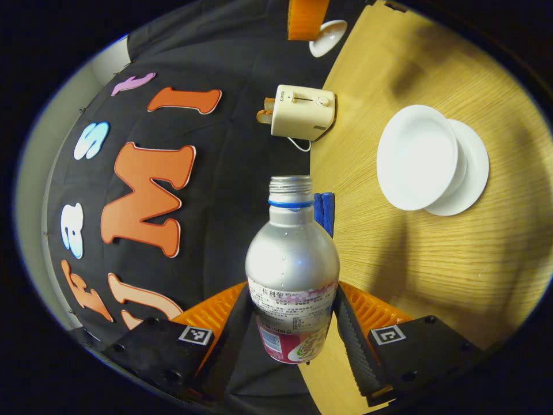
1. Depth reading at point <261, 292>? (in mm)
109 millimeters
2. What's the depth to point <323, 257>? (in mm)
107 millimeters
3. Checking: how far is point <253, 299> from my camera right now? (in mm)
120 millimeters
